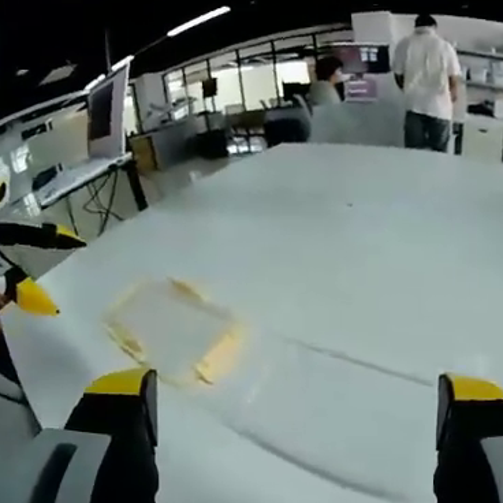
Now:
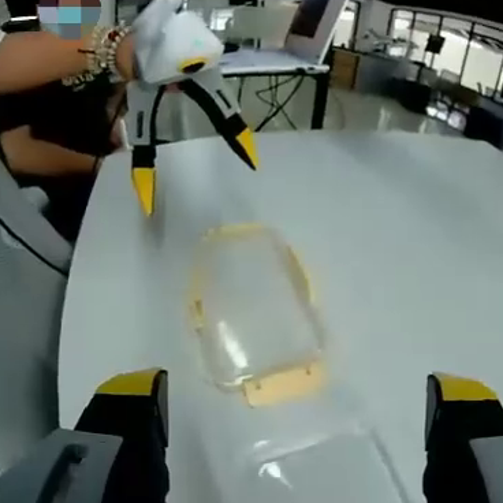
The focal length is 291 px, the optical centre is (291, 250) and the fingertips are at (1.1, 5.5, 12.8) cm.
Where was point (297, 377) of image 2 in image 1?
[227, 343]
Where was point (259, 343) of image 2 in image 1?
[188, 344]
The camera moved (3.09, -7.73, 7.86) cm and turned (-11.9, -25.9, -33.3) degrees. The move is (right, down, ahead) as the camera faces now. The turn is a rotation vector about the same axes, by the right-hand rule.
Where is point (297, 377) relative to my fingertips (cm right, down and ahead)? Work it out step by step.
Match in image 1: (227, 343)
Lens distortion: small
Corrected for the turn = (227, 343) rotated by (11.9, 25.9, 33.3) degrees = (332, 270)
Parallax in y = 270 - 377 = -107 px
Pixels from centre = 270 - 250 = 20 px
Depth = (focal length * move down - pixels from centre * move ahead) / parallax = (291 * (-7.73) - 20 * 7.86) / (-107) = (-2249.43 - 157.2) / (-107) = -2406.63 / (-107) = 22.5 cm
Right of the camera: about 0.5 cm
Down from the camera: about 10.6 cm
Offset = (right, down, depth) - fingertips = (0.5, 10.6, 22.5) - (1.1, 5.5, 12.8) = (-0.6, 5.1, 9.7) cm
Is that point where the fingertips would close? no
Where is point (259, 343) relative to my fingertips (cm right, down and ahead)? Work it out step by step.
Match in image 1: (188, 344)
Lens distortion: significant, but it mostly cancels in the depth
Corrected for the turn = (188, 344) rotated by (11.9, 25.9, 33.3) degrees = (304, 250)
Parallax in y = 250 - 343 = -93 px
Pixels from centre = 250 - 250 = 0 px
Depth = (focal length * move down - pixels from centre * move ahead) / parallax = (291 * (-7.73) - 0 * 7.86) / (-93) = (-2249.43 - 0) / (-93) = -2249.43 / (-93) = 24.2 cm
Right of the camera: about -2.9 cm
Down from the camera: about 8.1 cm
Offset = (right, down, depth) - fingertips = (-2.9, 8.1, 24.2) - (1.1, 5.5, 12.8) = (-4.0, 2.6, 11.4) cm
Is that point where the fingertips would close? no
